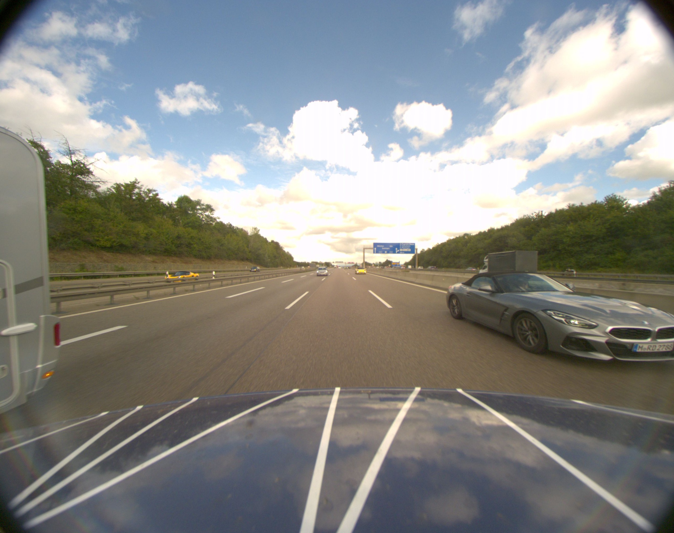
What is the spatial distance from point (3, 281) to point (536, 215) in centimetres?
10140

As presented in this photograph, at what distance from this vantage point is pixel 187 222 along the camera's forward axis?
189ft

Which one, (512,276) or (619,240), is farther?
(619,240)

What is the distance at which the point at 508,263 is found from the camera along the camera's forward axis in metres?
27.1

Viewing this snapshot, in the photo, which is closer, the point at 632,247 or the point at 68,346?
the point at 68,346

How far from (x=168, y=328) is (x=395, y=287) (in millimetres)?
14999

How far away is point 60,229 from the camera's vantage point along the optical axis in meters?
2.38

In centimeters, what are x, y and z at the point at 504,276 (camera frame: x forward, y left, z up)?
(2794, -1959, -84)

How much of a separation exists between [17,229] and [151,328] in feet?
18.6

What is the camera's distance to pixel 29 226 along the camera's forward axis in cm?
213

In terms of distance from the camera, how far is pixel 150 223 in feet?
154

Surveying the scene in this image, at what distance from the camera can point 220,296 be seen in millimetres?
13992

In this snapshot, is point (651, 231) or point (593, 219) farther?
point (593, 219)

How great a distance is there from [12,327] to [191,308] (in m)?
8.53

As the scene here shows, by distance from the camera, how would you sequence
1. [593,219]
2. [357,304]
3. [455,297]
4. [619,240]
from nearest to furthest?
[455,297] → [357,304] → [619,240] → [593,219]

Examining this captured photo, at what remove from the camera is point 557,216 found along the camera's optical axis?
67.1 m

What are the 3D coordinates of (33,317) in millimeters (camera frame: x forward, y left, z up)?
(2145, 2763, -435)

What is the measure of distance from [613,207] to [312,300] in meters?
77.6

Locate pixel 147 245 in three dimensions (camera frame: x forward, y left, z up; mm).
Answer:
(37344, 30173, 3779)

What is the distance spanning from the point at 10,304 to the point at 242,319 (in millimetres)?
5921

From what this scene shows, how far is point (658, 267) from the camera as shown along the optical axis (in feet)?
119

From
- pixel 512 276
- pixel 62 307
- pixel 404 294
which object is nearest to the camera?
pixel 62 307

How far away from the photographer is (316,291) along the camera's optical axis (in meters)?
15.8
